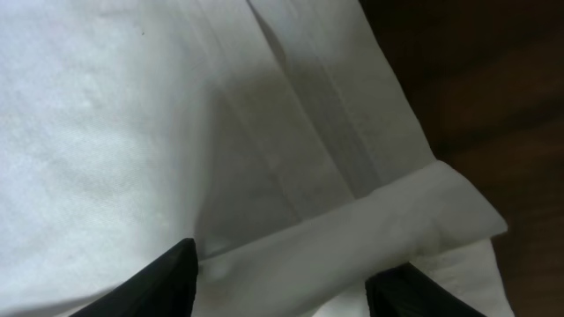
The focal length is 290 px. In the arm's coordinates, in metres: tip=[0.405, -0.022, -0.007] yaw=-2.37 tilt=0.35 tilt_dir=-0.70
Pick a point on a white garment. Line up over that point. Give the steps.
White garment: at (208, 119)
Spot straight below the gripper: (278, 262)
Offset right in the picture ≈ -0.023 m
Offset up in the picture ≈ 0.048 m
Picture right, in the arm's axes = (cos(yaw), sin(yaw)) = (cos(-2.37), sin(-2.37)) = (-0.717, -0.697)
Picture up, in the arm's axes = (-sin(yaw), cos(yaw)) = (0.697, -0.717)
Move = offset right × picture right + offset up × picture up = -0.023 × (-0.717, -0.697) + 0.048 × (0.697, -0.717) = (0.050, -0.018) m
Target = tip + move = (0.405, -0.022) + (0.050, -0.018) = (0.455, -0.040) m
Distance to move = √(0.050² + (-0.018)²) = 0.053 m
Lined up before moving (within 0.02 m)? 0.053 ≥ 0.02, so no
